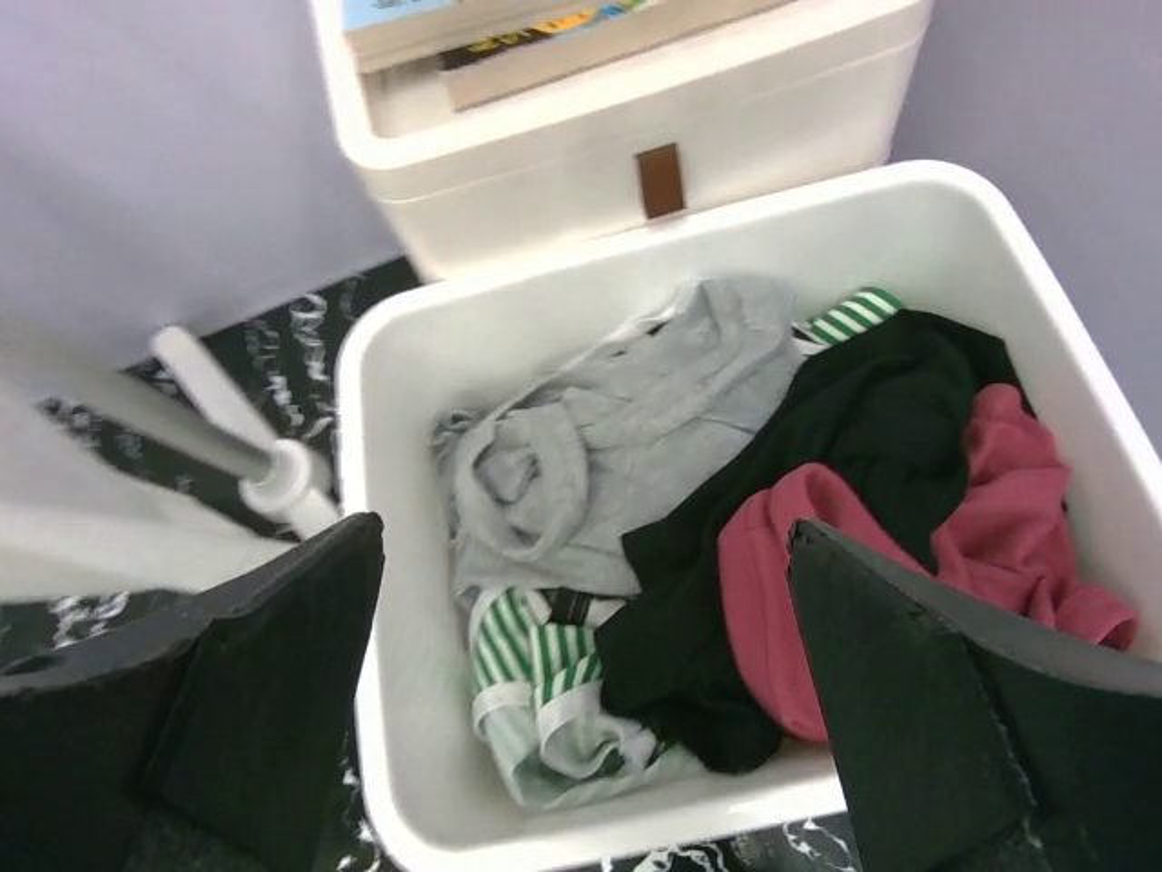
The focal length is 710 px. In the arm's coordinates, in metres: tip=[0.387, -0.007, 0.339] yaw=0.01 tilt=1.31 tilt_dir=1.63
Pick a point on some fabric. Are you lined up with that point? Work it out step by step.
Fabric: pixel (583, 462)
Where the gripper would land if lowered straight down: (657, 661)
Error right in the picture ~ -0.036 m
Error up in the picture ~ 0.105 m
Picture right, in the arm's axes = (cos(yaw), sin(yaw)) = (cos(0.01), sin(0.01)) = (1.000, 0.010)
Picture up, in the arm's axes = (-sin(yaw), cos(yaw)) = (-0.010, 1.000)
Move = error right * picture right + error up * picture up = -0.036 * (1.000, 0.010) + 0.105 * (-0.010, 1.000) = (-0.037, 0.105) m
New position = tip + move = (0.387, -0.007) + (-0.037, 0.105) = (0.350, 0.098) m
Length of the move = sqrt((-0.037)**2 + 0.105**2) = 0.111 m
Lined up (within 0.02 m)? 0.111 >= 0.02, so no
